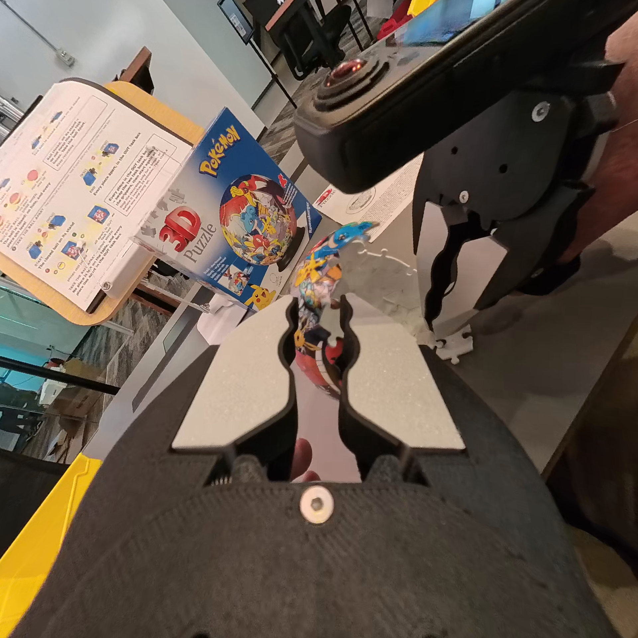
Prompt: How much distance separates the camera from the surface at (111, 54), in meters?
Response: Close to 3.194 meters.

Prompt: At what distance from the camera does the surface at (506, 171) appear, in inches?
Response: It's 4.6 inches away.

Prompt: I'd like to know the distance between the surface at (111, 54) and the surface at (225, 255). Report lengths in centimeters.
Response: Just about 480.0 centimeters.

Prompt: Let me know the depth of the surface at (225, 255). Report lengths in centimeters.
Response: Estimated at 35.1 centimeters.

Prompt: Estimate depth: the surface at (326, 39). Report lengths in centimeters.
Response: 203.3 centimeters, roughly.

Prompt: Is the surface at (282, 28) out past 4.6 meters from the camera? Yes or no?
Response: No.

